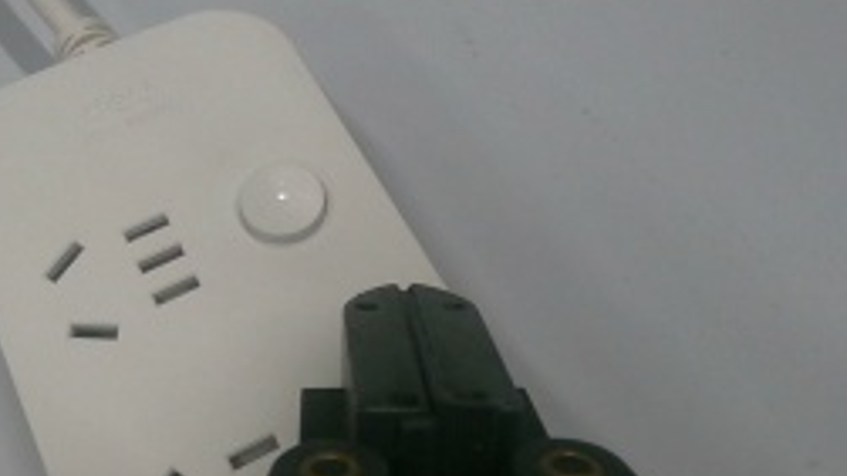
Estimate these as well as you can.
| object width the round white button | 0.6 inches |
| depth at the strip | 4.6 inches |
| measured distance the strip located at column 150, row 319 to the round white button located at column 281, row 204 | 1.1 inches |
